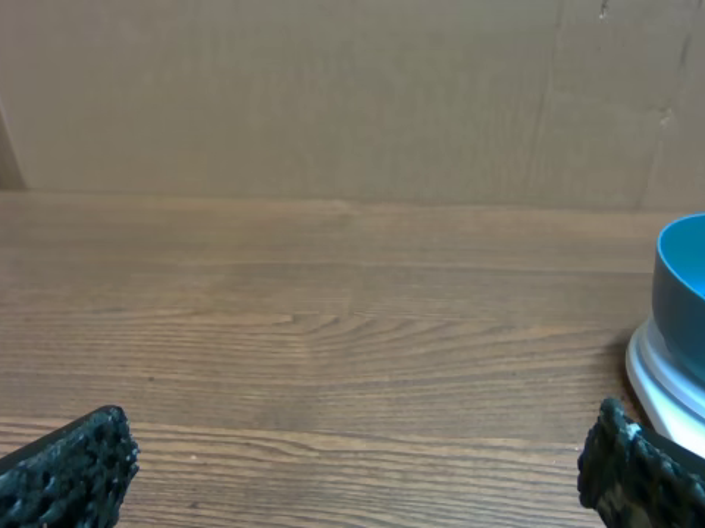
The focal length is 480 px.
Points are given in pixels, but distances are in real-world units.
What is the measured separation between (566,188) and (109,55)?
578 millimetres

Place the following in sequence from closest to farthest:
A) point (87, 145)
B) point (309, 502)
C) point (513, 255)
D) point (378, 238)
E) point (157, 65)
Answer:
point (309, 502)
point (513, 255)
point (378, 238)
point (157, 65)
point (87, 145)

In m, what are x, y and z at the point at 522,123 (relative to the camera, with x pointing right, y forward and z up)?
(0.203, 0.564, 0.168)

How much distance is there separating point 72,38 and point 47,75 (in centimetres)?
6.0

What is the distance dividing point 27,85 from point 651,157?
0.771 metres

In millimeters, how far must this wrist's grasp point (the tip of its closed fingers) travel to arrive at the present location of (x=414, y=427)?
224

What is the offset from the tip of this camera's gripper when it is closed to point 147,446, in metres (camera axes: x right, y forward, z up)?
(-0.128, 0.201, -0.079)

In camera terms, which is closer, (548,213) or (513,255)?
(513,255)

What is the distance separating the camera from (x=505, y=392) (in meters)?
0.328

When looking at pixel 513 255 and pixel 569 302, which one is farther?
pixel 513 255

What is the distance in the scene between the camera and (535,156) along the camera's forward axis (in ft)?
1.906

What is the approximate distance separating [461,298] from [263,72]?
0.352 meters

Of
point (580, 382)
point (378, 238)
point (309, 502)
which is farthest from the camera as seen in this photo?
point (378, 238)

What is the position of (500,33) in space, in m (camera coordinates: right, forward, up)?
(0.163, 0.518, 0.255)

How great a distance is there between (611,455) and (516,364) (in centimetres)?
27.8

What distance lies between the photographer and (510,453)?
0.285 meters

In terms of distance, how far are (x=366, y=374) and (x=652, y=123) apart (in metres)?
0.472

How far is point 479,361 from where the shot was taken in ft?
1.165

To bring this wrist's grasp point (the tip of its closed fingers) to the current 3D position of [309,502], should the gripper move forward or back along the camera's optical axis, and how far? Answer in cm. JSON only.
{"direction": "forward", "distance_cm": 16.7}

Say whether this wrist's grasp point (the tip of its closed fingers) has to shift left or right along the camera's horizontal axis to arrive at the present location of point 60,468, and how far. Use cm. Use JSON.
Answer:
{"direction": "left", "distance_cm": 4.7}

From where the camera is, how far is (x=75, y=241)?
53.3cm

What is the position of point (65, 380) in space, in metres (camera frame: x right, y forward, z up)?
(-0.206, 0.347, -0.084)

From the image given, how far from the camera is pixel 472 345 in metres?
0.370

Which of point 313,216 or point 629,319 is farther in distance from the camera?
point 313,216

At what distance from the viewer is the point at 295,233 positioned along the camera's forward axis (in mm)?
540

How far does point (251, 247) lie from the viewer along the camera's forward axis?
514 mm

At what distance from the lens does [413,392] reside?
1.084ft
